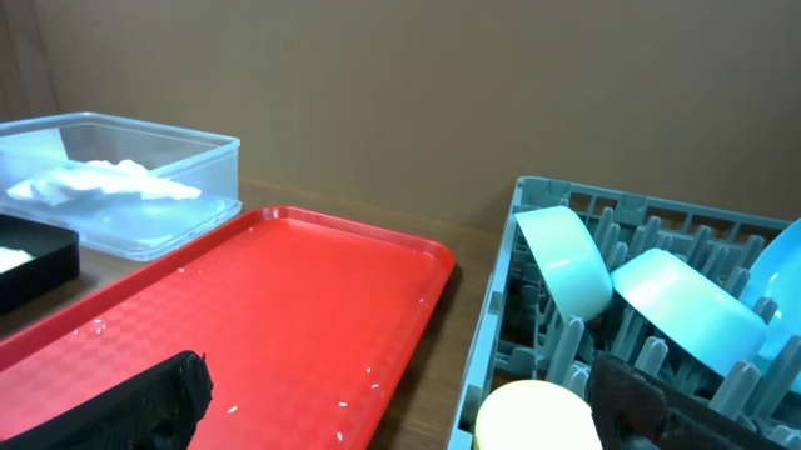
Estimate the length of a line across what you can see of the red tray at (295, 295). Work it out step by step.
Real span ≈ 33.5 cm
Edges: (35, 325), (422, 329)
Span in the image = √((422 - 35)² + (329 - 325)²) = 387 px
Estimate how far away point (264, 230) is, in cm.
56.1
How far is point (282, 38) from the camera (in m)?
0.628
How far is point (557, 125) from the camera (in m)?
0.541
